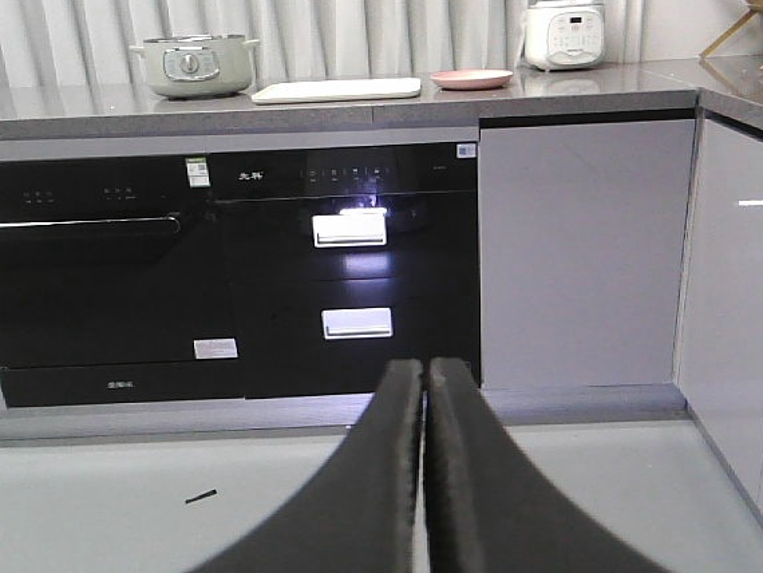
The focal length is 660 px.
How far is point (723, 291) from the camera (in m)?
1.34
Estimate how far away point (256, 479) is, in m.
1.56
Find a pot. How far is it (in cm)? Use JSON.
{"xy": [188, 66], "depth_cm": 152.7}
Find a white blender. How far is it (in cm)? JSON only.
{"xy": [565, 16], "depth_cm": 174.8}
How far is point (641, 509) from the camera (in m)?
1.39
